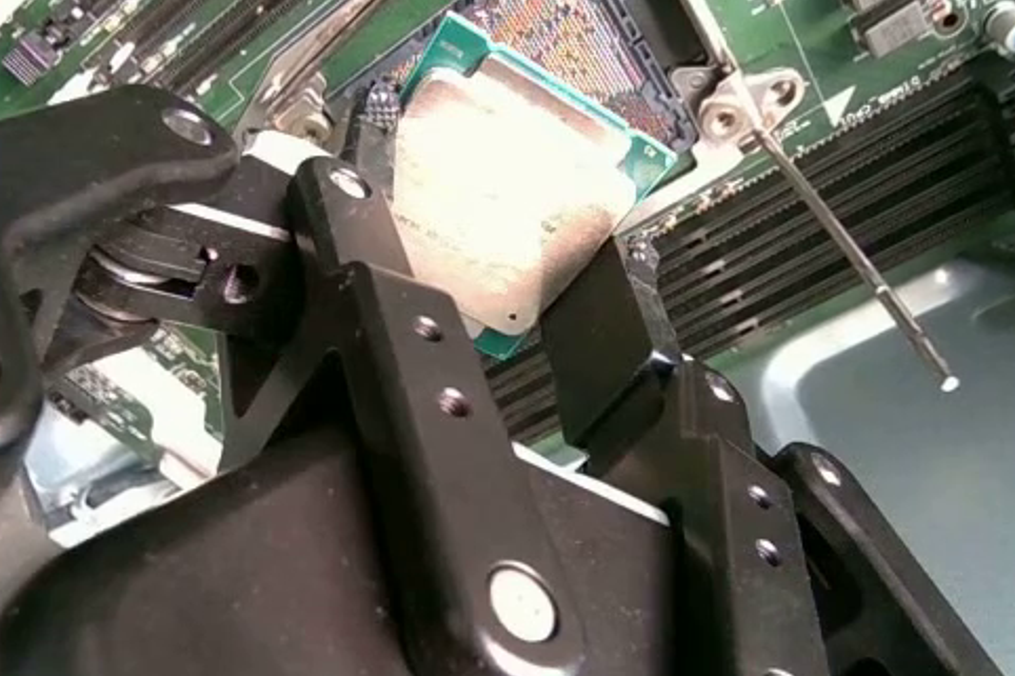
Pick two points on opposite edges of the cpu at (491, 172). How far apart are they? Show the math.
Real span: about 4.4 cm
Edge pixels: (401, 92), (588, 259)
Apparent span = sqrt((588 - 401)^2 + (259 - 92)^2) = 251 px
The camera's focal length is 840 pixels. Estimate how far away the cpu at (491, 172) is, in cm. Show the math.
Distance = focal length * real span / apparent span = 840 * 4.4 / 251 = 14.7 cm
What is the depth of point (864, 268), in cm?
13.6
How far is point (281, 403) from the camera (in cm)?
10.6
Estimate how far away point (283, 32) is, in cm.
16.0
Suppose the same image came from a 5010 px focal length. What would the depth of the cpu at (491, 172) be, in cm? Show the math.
Distance = focal length * real span / apparent span = 5010 * 4.4 / 251 = 87.8 cm
